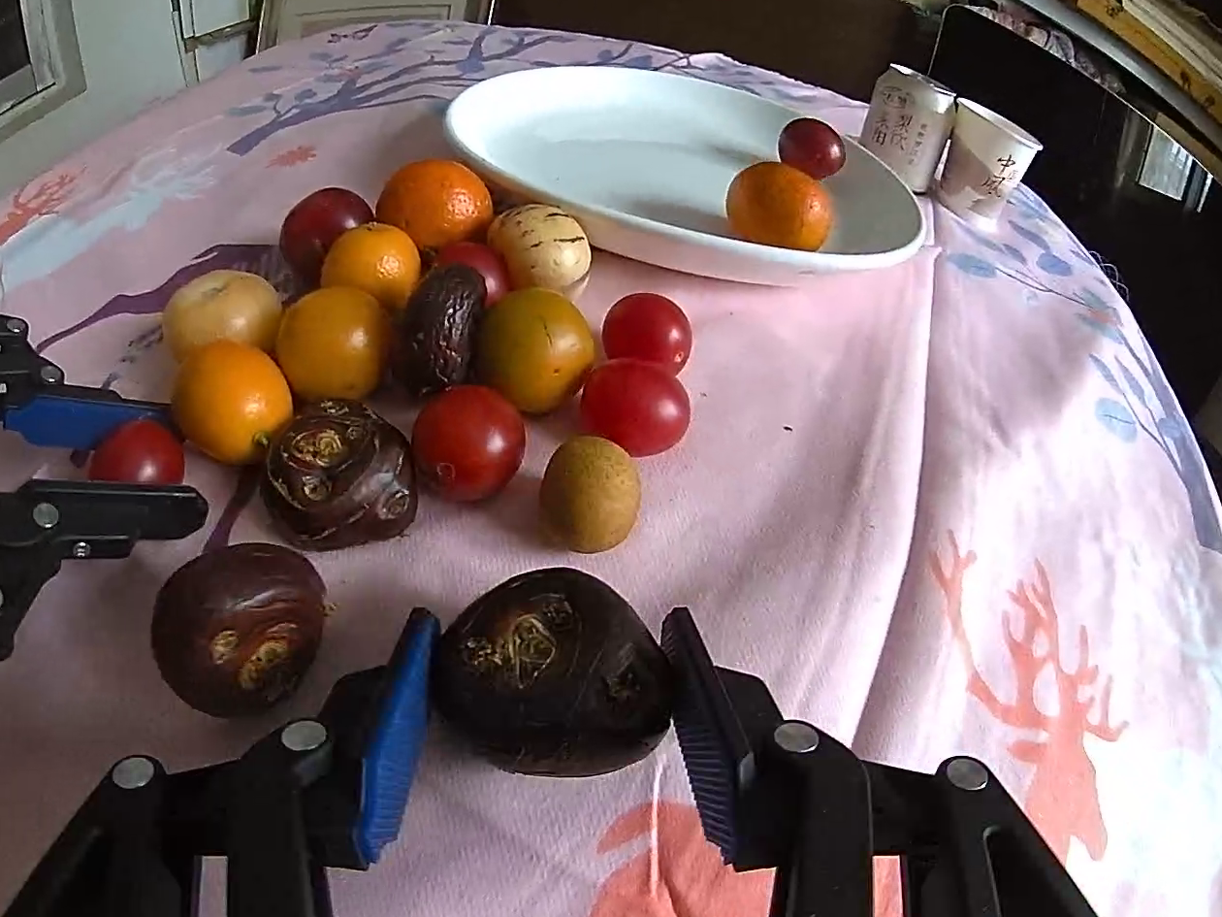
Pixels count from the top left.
Imagine a barrier running down the left edge of the frame. Which would be nearer to it sideways, the paper cup at [987, 154] or the tomato at [470, 435]?
the tomato

Which edge of the image, right or left, should be trimmed inward to remove the paper cup at [987, 154] while keeping the dark brown round fruit at [239, 618]?
right

Setting something down next to the dark brown round fruit at [239, 618] but not between the tomato at [470, 435] and the dark brown round fruit at [239, 618], which side of the dark brown round fruit at [239, 618] should it go, right or left?
left

To bring the camera into contact with one of the paper cup at [987, 154] or the dark brown round fruit at [239, 618], which needs less travel?
the dark brown round fruit

If the rule is 'grab the dark brown round fruit at [239, 618] unless it is farther from the camera than the paper cup at [987, 154]', should the dark brown round fruit at [239, 618] be grabbed?
yes

